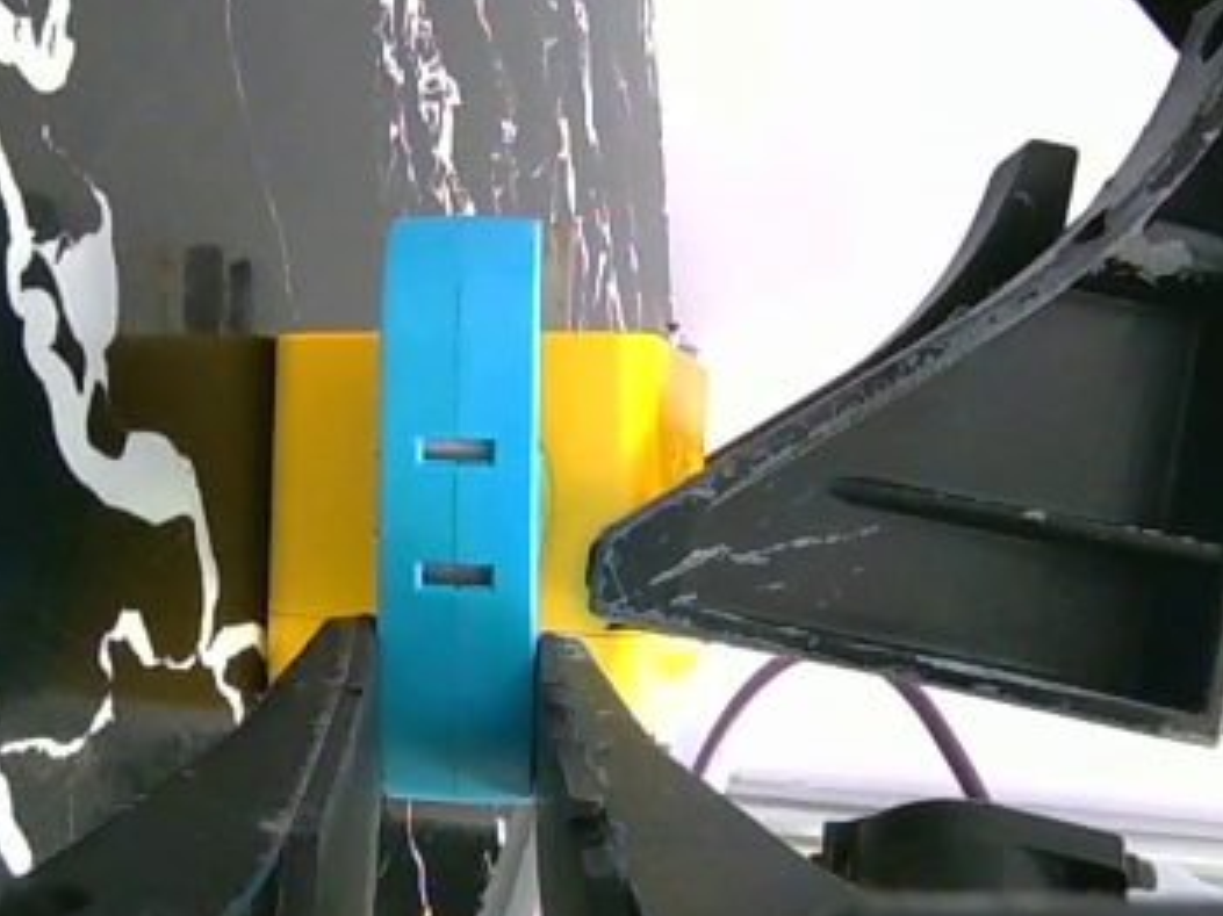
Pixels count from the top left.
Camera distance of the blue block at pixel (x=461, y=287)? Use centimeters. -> About 13.9 centimeters.
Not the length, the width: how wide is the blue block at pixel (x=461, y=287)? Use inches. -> About 0.6 inches.
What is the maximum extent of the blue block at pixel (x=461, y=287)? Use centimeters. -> About 6.0 centimeters.
